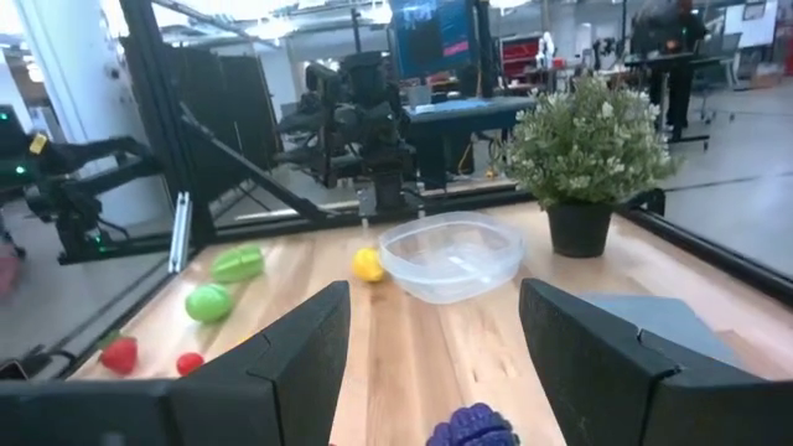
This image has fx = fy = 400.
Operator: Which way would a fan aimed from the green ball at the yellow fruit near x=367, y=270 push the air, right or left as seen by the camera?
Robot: right
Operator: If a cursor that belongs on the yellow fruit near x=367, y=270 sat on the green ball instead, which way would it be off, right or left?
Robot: left
